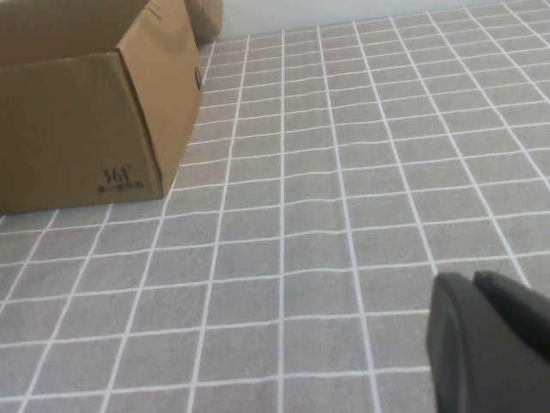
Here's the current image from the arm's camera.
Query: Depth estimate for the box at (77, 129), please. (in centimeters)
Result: 39.2cm
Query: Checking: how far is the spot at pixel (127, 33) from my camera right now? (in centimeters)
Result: 37.4cm
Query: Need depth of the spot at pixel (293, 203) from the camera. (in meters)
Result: 0.405m
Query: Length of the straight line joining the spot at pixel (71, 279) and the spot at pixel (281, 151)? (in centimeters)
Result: 20.9cm
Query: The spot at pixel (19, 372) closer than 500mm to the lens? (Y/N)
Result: Y
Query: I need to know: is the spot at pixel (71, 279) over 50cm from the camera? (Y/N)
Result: N
